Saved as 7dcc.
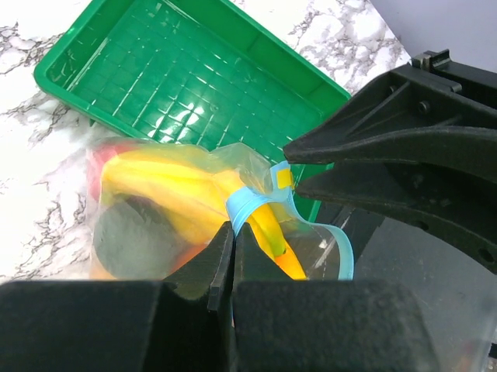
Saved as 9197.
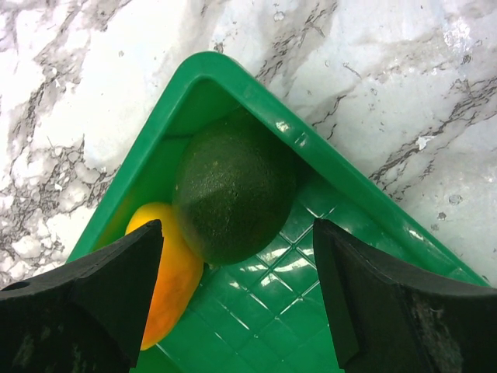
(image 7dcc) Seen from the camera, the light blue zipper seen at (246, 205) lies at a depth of 5.3 in.
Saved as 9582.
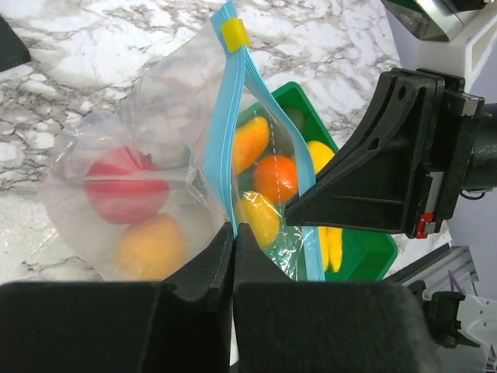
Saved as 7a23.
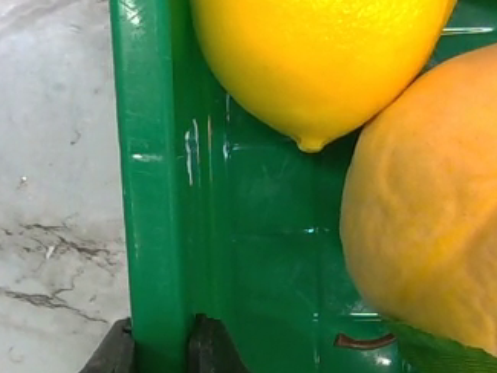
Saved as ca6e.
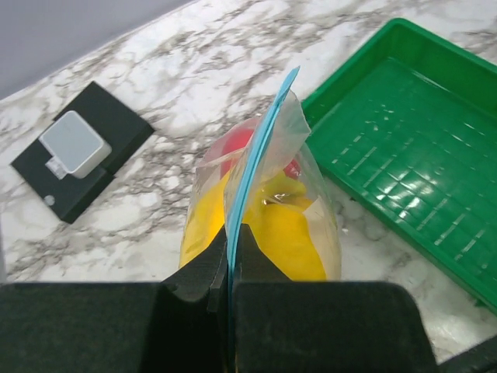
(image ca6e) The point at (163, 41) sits 22.8 in from the camera.
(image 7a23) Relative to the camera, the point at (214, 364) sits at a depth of 4.2 in.
